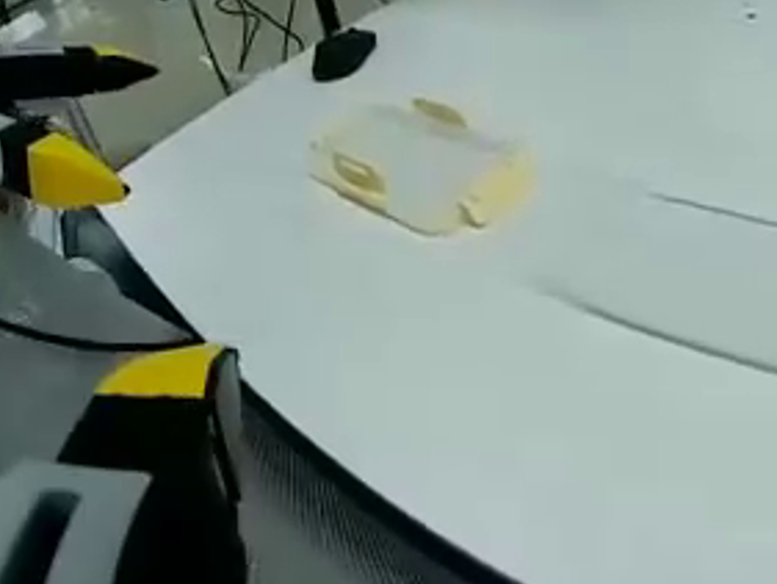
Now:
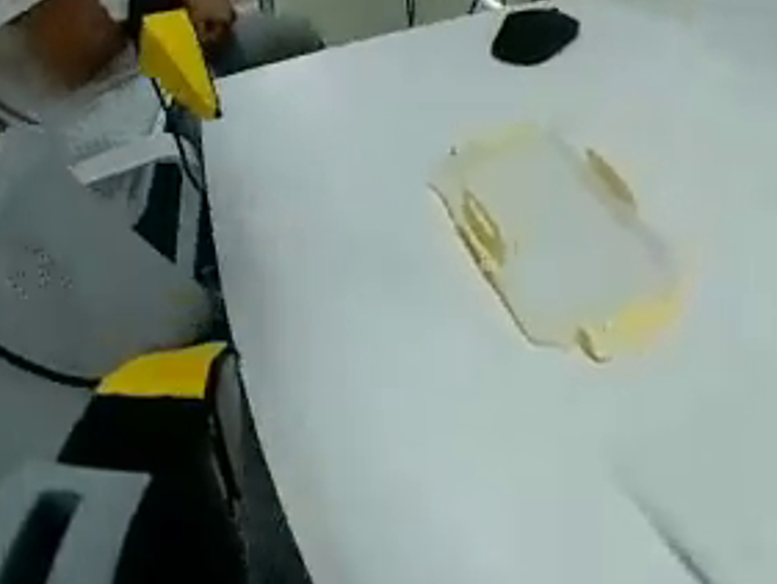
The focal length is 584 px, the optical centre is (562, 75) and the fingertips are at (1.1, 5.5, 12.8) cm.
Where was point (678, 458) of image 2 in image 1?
[569, 258]
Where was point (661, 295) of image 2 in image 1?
[505, 163]
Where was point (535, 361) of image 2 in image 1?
[430, 246]
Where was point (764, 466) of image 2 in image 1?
[638, 239]
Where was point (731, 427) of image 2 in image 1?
[600, 225]
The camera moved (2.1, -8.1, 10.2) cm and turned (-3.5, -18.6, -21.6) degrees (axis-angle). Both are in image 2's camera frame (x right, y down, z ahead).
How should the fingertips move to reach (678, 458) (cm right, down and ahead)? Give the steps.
Same point in image 1: (569, 258)
Lens distortion: too large to triangulate
Depth ≈ 24.2 cm
Right of the camera ≈ 5.8 cm
Down from the camera ≈ 19.1 cm
Offset = (right, down, depth) - fingertips = (5.8, 19.1, 24.2) - (1.1, 5.5, 12.8) = (4.7, 13.6, 11.4) cm
Between the fingers? no
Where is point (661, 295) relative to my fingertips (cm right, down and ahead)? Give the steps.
Same point in image 1: (505, 163)
Lens distortion: too large to triangulate
Depth ≈ 33.5 cm
Right of the camera ≈ 6.1 cm
Down from the camera ≈ 13.5 cm
Offset = (right, down, depth) - fingertips = (6.1, 13.5, 33.5) - (1.1, 5.5, 12.8) = (5.0, 8.0, 20.7) cm
Between the fingers? no
